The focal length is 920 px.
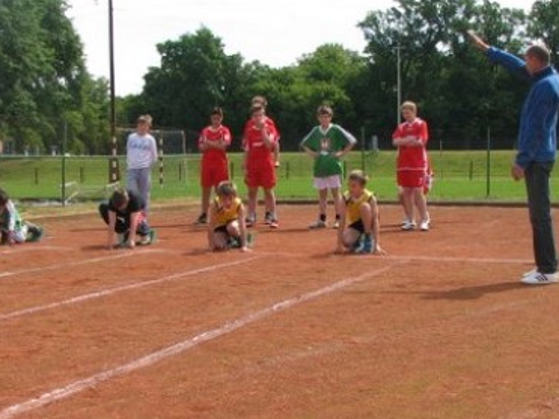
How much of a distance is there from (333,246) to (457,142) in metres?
61.5

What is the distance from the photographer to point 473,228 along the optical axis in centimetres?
1540

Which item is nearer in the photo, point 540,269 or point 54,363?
point 54,363

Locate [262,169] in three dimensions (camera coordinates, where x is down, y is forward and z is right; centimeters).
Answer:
(-67, 1549, -28)

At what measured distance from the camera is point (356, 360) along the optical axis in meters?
5.74

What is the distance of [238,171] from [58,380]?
143ft

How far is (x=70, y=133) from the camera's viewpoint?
32.7m

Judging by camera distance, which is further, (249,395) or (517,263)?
(517,263)

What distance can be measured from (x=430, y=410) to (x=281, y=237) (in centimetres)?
925

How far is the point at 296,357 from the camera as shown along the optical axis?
19.3 ft

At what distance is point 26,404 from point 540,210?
18.1 feet

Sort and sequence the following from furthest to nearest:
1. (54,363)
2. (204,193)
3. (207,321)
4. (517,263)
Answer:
1. (204,193)
2. (517,263)
3. (207,321)
4. (54,363)

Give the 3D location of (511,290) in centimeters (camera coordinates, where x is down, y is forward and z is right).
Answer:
(74, 835, 214)

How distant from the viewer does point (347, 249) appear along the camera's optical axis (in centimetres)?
1140

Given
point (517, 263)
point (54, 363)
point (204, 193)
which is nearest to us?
point (54, 363)

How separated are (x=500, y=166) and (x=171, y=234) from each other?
46.9 metres

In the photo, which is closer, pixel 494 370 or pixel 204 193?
pixel 494 370

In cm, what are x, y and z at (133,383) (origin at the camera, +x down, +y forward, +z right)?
(101, 537, -85)

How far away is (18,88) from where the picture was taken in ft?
178

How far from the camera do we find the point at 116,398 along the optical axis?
5.05 metres

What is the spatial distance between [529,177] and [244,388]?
4.75 meters

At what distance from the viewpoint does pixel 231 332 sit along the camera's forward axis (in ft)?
22.1

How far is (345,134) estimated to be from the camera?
14.8m
